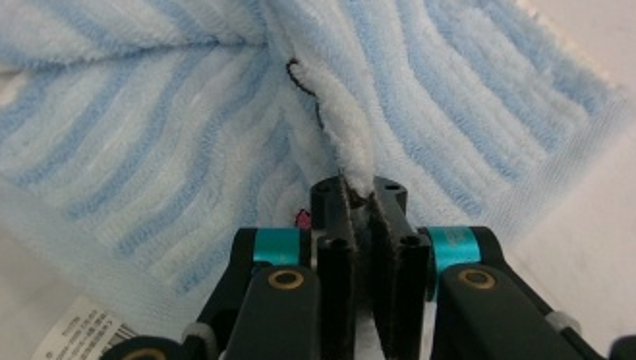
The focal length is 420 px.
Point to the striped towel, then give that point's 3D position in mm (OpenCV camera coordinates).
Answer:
(142, 128), at (-50, -14, 118)

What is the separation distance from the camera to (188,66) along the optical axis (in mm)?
129

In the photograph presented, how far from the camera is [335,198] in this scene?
3.71 inches

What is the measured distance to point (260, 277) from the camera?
70mm

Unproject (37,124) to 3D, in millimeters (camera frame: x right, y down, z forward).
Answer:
(-77, -15, 113)

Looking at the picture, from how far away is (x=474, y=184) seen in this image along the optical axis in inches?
5.15

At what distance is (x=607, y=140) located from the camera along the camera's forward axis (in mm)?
140

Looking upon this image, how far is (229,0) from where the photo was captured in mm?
127

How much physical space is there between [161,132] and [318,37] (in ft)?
0.167

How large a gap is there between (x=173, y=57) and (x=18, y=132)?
4.8 cm

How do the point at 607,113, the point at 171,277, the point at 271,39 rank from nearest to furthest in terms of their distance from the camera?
the point at 171,277, the point at 271,39, the point at 607,113

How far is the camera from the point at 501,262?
0.079 metres

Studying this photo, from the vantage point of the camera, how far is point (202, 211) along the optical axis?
0.105 meters

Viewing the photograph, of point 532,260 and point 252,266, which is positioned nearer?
point 252,266

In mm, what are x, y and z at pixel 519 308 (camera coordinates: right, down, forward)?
(30, 20, 63)

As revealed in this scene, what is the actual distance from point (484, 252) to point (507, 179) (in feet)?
0.199

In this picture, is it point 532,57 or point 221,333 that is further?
point 532,57

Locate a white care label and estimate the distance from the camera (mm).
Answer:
[82,339], 103 mm
